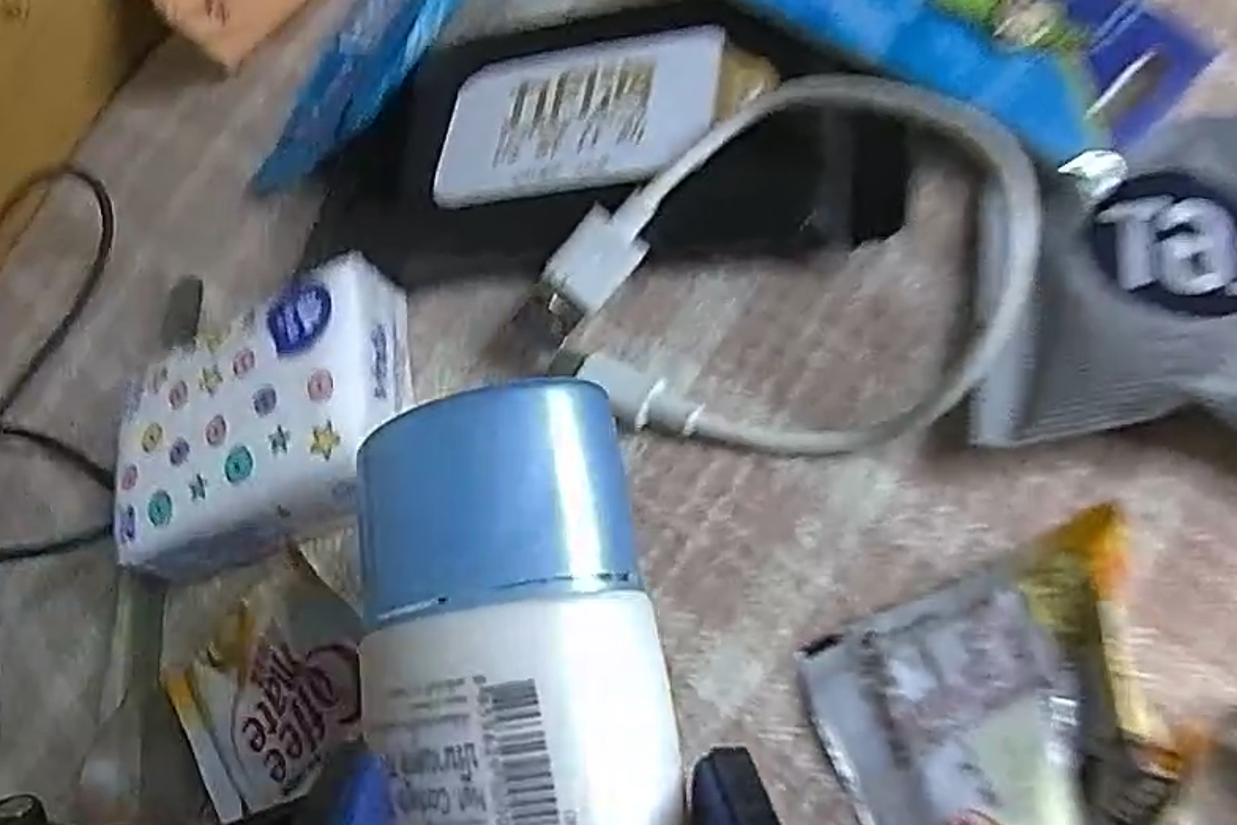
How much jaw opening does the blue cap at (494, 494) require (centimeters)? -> 3.6 centimeters
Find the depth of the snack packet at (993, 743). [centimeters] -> 13.1 centimeters
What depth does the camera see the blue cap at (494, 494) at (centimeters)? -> 11.9 centimeters
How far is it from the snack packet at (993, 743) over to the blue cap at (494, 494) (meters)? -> 0.082 meters
